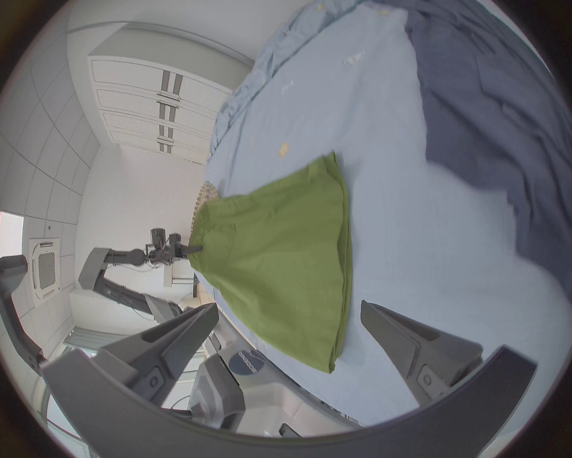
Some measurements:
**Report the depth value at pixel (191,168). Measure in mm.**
Around 2373 mm

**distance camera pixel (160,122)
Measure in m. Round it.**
Around 1.25 m

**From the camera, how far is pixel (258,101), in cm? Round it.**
Around 51 cm

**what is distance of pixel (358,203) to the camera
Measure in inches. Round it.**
Around 7 in

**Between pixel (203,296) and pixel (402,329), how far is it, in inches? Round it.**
Around 140 in

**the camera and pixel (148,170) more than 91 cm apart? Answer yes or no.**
Yes

